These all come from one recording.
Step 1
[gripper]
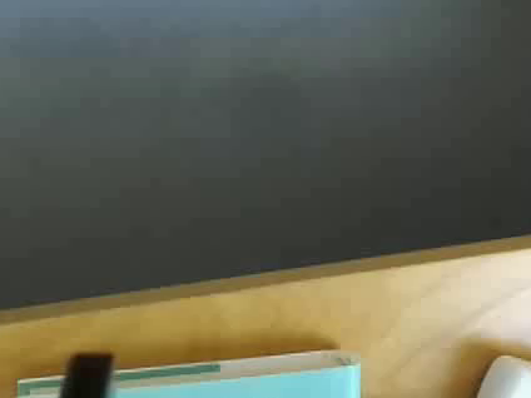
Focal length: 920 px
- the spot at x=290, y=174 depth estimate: 67.7 cm
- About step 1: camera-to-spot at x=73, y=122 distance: 63.4 cm
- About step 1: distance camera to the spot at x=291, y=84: 66.5 cm
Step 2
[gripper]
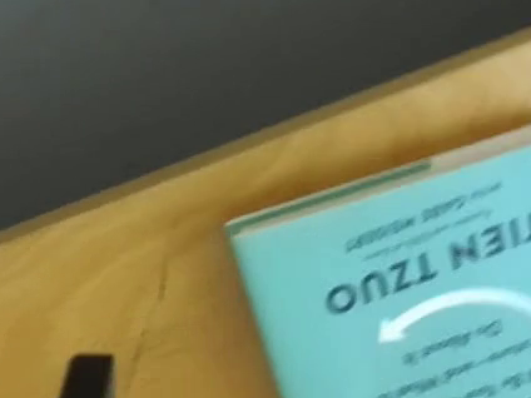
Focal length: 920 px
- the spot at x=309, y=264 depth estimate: 40.4 cm
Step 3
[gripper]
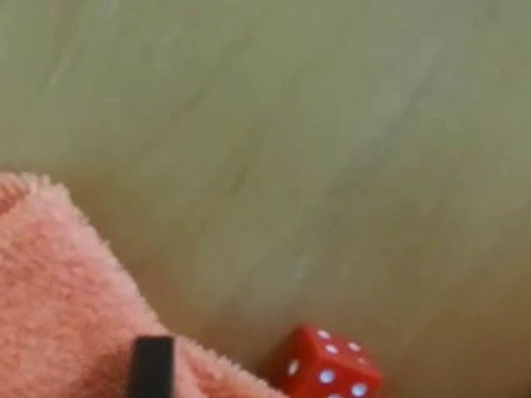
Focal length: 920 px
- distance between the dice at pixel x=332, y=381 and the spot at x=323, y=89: 5.7 cm
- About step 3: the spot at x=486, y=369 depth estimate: 20.3 cm
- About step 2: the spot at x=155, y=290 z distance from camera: 42.3 cm
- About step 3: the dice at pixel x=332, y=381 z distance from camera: 18.2 cm
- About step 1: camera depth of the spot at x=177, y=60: 64.3 cm
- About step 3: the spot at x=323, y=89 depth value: 17.9 cm
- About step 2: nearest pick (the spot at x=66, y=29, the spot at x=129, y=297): the spot at x=129, y=297
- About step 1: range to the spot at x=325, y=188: 68.5 cm
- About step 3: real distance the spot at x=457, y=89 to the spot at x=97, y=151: 7.0 cm
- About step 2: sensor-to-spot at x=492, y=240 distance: 41.6 cm
